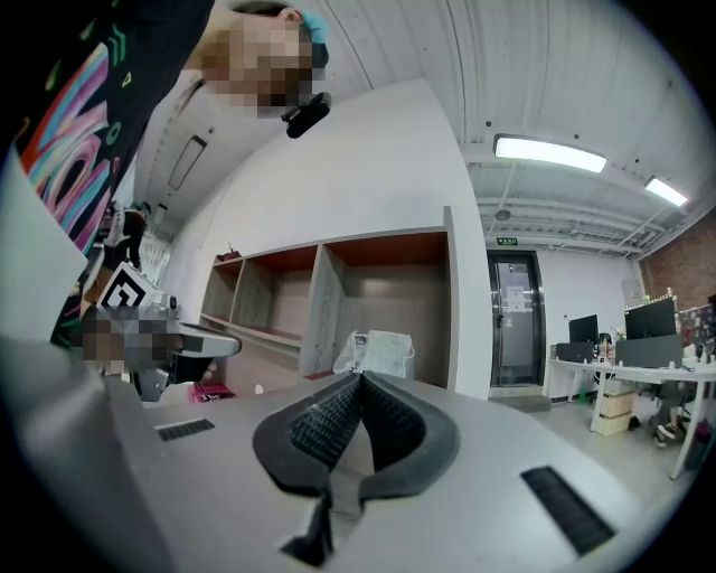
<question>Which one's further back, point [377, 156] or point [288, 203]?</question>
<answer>Point [288, 203].</answer>
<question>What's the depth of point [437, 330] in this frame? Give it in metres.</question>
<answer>0.351m.</answer>
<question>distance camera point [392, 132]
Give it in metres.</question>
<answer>0.634m.</answer>
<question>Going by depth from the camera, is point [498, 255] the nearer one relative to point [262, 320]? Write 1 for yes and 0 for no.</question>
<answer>0</answer>
